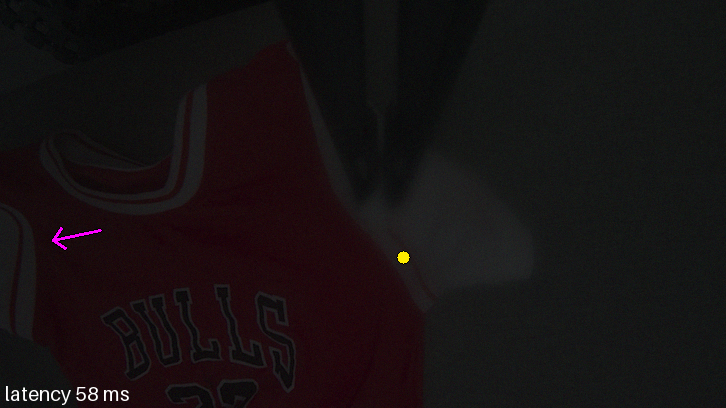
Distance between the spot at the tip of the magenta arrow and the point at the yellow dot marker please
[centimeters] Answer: 26.3
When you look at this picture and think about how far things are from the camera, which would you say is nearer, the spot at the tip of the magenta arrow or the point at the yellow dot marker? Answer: point at the yellow dot marker
